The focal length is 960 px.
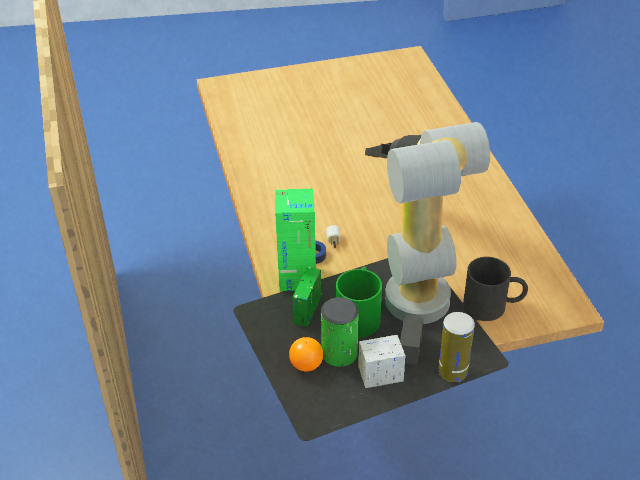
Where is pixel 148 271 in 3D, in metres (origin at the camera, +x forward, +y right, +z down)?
(2.864, -0.512, 0.094)

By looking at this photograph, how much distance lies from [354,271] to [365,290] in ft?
0.17

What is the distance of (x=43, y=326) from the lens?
2702 mm

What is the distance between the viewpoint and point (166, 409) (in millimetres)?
2479

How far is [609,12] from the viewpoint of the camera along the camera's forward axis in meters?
4.00

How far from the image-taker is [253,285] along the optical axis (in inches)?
110.80

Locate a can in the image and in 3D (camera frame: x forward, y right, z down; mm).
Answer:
(456,346), at (1654, 236, 184)

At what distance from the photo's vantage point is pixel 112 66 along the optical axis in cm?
372.4

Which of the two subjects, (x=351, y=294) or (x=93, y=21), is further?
(x=93, y=21)

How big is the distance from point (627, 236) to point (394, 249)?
56.65 inches

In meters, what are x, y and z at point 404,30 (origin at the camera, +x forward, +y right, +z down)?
(3.904, 0.344, -0.853)

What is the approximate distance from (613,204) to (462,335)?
1.62m

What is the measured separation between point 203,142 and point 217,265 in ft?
2.08

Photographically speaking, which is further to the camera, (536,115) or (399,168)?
(536,115)

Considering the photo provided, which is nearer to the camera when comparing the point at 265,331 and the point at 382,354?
the point at 382,354

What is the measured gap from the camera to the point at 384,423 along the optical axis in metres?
2.44

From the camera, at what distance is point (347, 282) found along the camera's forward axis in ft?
5.95

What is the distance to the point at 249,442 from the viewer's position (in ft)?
7.87
